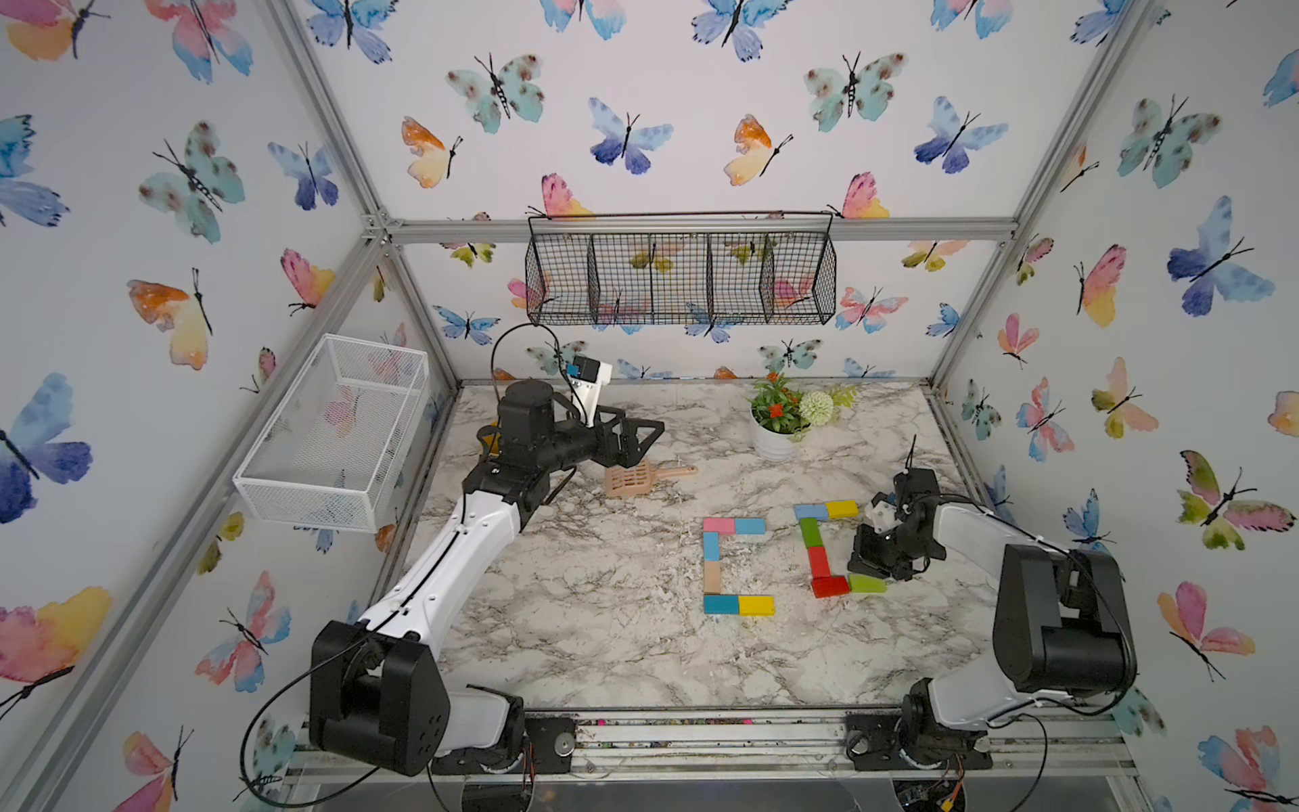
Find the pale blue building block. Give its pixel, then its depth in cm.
(804, 511), 100.4 cm
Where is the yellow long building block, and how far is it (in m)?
(848, 508), 0.995 m
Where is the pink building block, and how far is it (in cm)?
(724, 526), 97.9 cm
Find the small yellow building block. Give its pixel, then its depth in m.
(747, 605), 0.882 m
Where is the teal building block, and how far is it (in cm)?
(718, 603), 89.0 cm
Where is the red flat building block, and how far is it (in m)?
(820, 566), 0.936 m
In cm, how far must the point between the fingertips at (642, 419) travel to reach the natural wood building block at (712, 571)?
33.2
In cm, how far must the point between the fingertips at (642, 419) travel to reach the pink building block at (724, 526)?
32.4
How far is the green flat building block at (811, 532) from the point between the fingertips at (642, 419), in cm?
43.9
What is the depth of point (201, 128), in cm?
62.9
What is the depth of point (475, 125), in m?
0.837
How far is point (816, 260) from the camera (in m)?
0.983
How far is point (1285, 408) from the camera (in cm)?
55.3
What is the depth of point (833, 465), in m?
1.084
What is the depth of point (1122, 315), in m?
0.765
